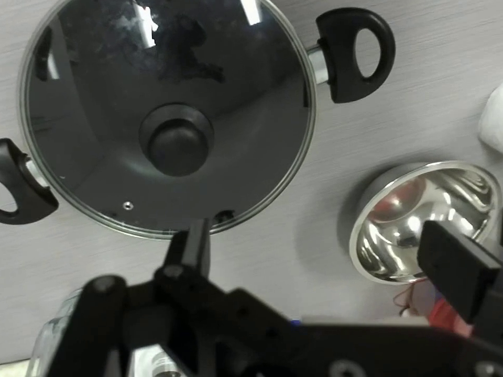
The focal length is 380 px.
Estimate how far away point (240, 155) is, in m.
0.36
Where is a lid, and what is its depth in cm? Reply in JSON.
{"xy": [245, 157], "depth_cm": 36.7}
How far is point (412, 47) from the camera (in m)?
0.44
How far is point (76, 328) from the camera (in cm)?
9.1
